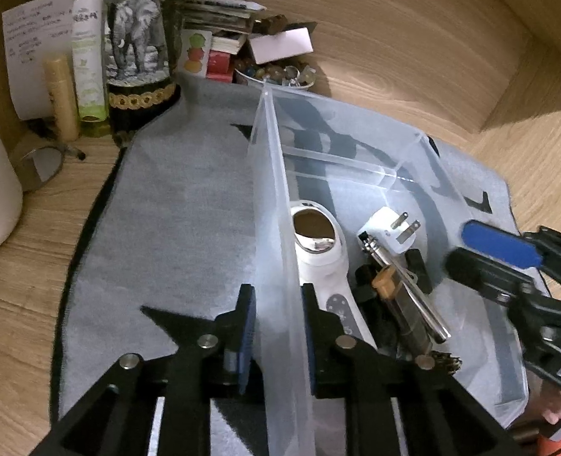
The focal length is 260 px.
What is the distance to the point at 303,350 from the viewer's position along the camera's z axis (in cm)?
7.9

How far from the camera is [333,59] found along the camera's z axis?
0.33 metres

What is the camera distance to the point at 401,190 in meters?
0.25

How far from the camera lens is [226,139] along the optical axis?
240 mm

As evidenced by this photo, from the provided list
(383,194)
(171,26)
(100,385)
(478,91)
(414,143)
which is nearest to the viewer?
(100,385)

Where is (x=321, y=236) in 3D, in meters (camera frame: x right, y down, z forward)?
(0.025, 0.005, 0.158)

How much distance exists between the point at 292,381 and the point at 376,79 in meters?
0.44

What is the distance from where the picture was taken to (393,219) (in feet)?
0.63

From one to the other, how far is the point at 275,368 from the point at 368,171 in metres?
0.21

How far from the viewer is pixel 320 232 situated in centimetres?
16.0

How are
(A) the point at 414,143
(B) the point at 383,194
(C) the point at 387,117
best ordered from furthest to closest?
(B) the point at 383,194, (A) the point at 414,143, (C) the point at 387,117

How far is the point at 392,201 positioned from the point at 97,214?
278 millimetres

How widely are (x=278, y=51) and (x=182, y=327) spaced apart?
298 millimetres

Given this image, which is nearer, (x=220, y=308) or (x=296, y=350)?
(x=296, y=350)

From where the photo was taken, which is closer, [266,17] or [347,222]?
[347,222]

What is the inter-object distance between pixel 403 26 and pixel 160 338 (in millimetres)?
480

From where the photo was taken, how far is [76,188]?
18.0 cm

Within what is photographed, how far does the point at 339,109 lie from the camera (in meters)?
0.19

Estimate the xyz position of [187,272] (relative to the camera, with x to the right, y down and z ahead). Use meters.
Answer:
(-0.060, 0.029, 0.159)

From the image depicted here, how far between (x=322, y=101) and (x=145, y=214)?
163 mm

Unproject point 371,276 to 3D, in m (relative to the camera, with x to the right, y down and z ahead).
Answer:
(0.064, 0.034, 0.172)

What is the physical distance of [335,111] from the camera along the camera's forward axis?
19.6 centimetres

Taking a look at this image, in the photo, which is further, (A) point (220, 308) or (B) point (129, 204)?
(B) point (129, 204)
